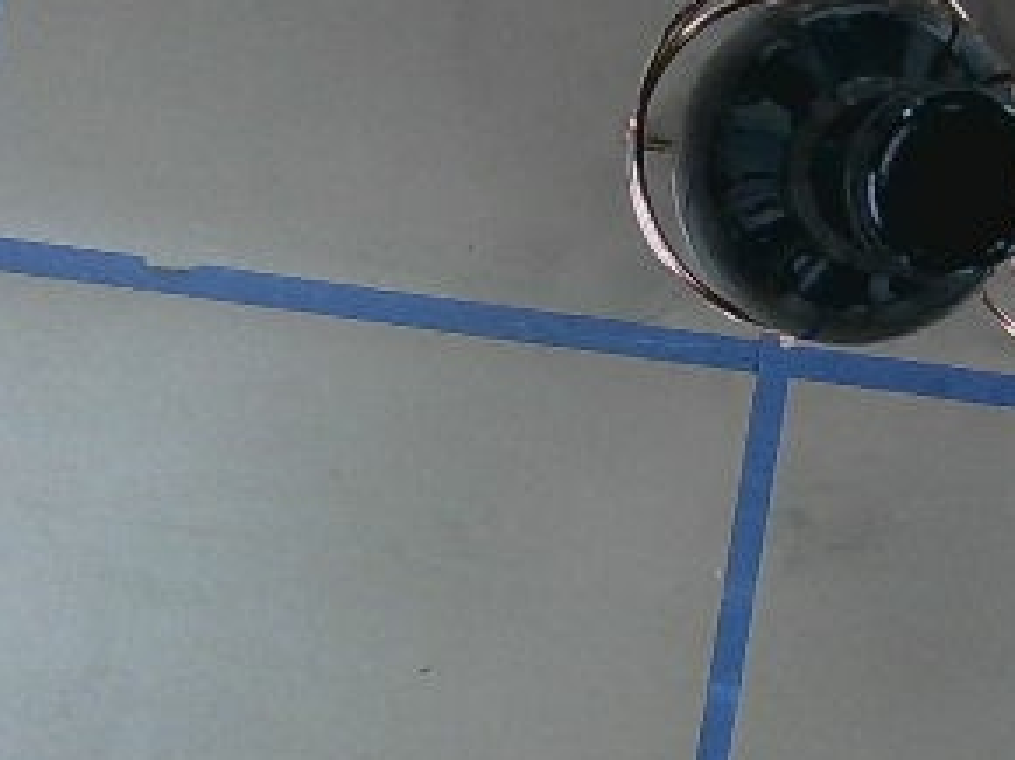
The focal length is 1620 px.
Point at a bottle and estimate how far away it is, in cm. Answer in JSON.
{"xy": [862, 162], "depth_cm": 23.3}
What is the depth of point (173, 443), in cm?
49.0
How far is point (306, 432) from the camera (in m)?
0.489
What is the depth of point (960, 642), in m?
0.499
